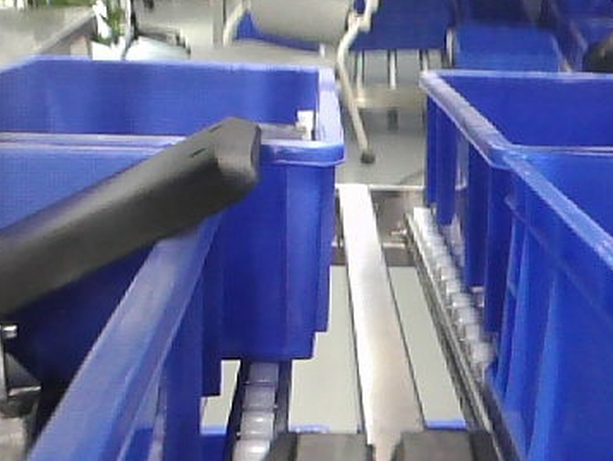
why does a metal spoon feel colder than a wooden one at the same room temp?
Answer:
Metal conducts heat away from your hand faster than wood does.
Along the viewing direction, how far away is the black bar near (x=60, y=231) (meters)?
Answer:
About 0.421 m.
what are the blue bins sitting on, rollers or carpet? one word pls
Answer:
Rollers
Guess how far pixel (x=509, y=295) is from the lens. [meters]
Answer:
About 0.552 m.
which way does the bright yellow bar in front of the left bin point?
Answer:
It's black, not yellow; it points up and right.
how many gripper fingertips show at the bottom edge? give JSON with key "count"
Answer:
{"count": 2}
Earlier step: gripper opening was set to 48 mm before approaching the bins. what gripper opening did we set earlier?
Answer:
48 mm
